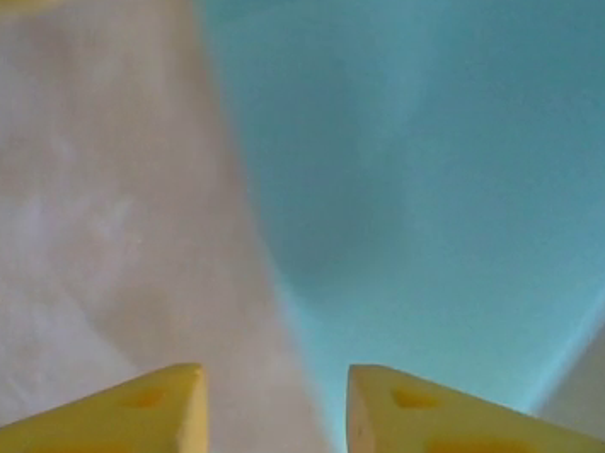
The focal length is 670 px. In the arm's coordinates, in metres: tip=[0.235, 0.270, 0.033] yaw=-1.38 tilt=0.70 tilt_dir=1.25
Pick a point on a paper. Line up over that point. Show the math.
Paper: at (496, 70)
Where the gripper would land: (359, 342)
Gap right in the image ~ 0.021 m
Gap up in the image ~ 0.045 m
Image right, in the arm's axes = (cos(yaw), sin(yaw)) = (cos(-1.38), sin(-1.38)) = (0.190, -0.982)
Image up, in the arm's axes = (-sin(yaw), cos(yaw)) = (0.982, 0.190)
Move = gap right * image right + gap up * image up = 0.021 * (0.190, -0.982) + 0.045 * (0.982, 0.190) = (0.048, -0.012) m
Target = tip + move = (0.235, 0.270) + (0.048, -0.012) = (0.283, 0.258) m
Length of the move = sqrt(0.048**2 + (-0.012)**2) = 0.049 m
Already lined up (within 0.02 m)? 0.049 >= 0.02, so no
